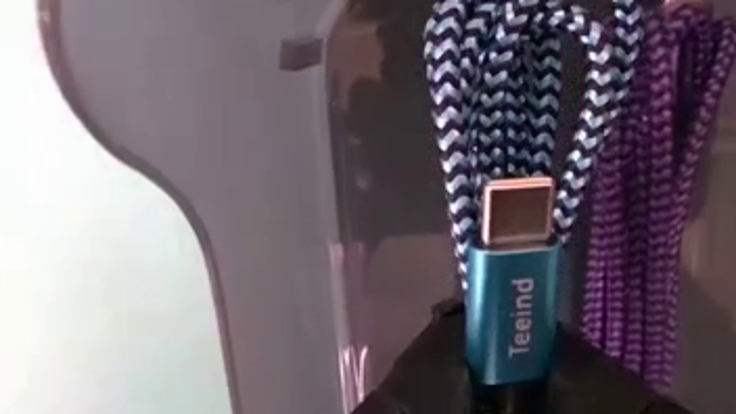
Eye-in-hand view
What's the range from the camera to the blue plug at x=513, y=285? Answer: It's 82 mm away.
Along the viewing direction, how far away is the spot at x=254, y=339? Answer: I'd estimate 149 mm.
distance from camera to the spot at x=578, y=193? Answer: It's 87 mm away.
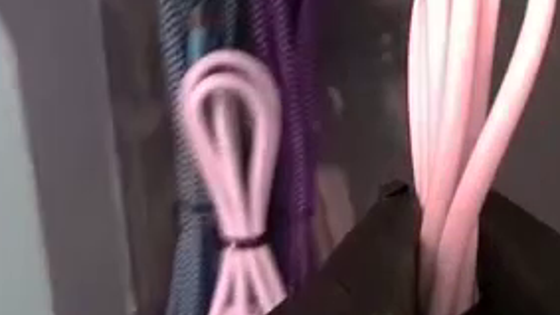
What's the range from the camera to the spot at x=258, y=234? Answer: It's 210 mm away.
Along the viewing direction, how far away is the grey bin at x=26, y=98? Answer: I'd estimate 219 mm.
distance from camera to the spot at x=529, y=262? Answer: It's 75 mm away.
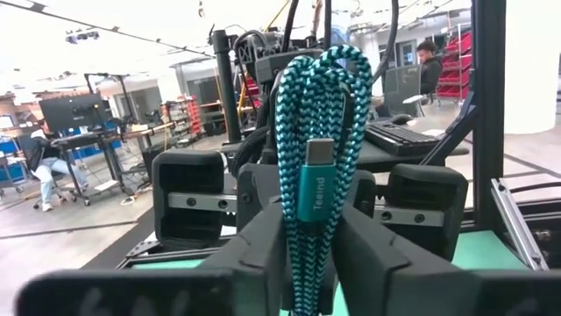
What's the range from the camera to the teal USB-C plug at x=316, y=180? Answer: It's 83 mm away.
Along the viewing direction, how far away is the spot at x=159, y=92? Answer: I'd estimate 5234 mm.
distance from camera to the spot at x=482, y=20? Answer: It's 448 mm away.
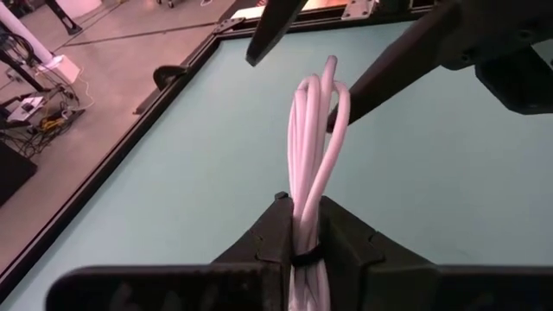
What's the range from the camera to the spot at x=33, y=279? Answer: It's 326 mm away.
Along the viewing direction, how far away is the spot at x=119, y=94? Answer: I'd estimate 2675 mm.
distance from camera to the spot at x=454, y=53? Answer: It's 83 mm away.
